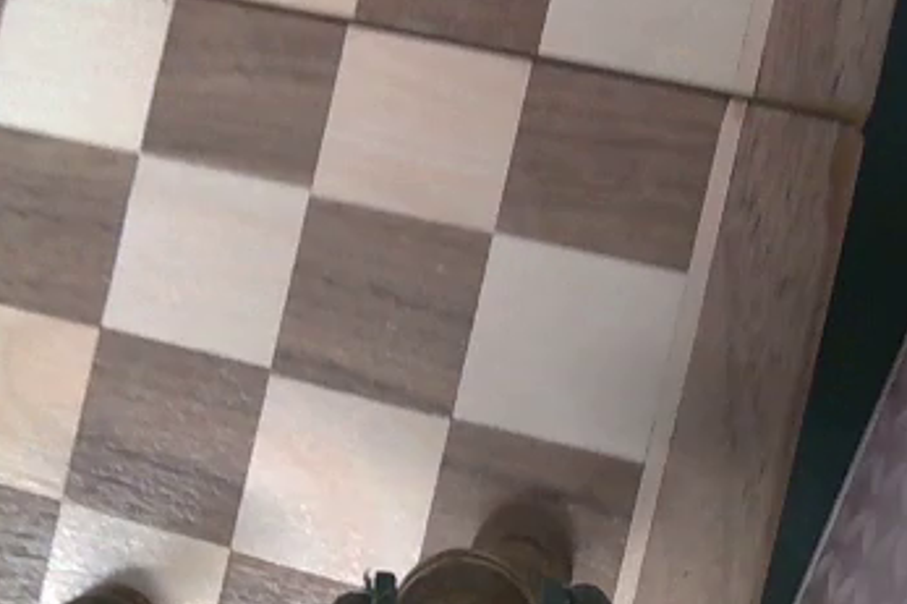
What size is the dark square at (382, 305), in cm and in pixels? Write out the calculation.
True size ≈ 3.0 cm
Edges: (290, 285), (471, 325)
Apparent size = √((471 - 290)² + (325 - 285)²) = 185 px
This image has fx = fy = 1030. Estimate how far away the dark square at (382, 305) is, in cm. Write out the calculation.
Depth = focal length · true size / apparent size = 1030 · 3.0 / 185 = 16.7 cm
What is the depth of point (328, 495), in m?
0.164
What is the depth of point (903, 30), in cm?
17.8
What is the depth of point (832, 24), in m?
0.155
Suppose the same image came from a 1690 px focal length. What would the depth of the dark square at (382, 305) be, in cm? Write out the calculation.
Depth = focal length · true size / apparent size = 1690 · 3.0 / 185 = 27.4 cm
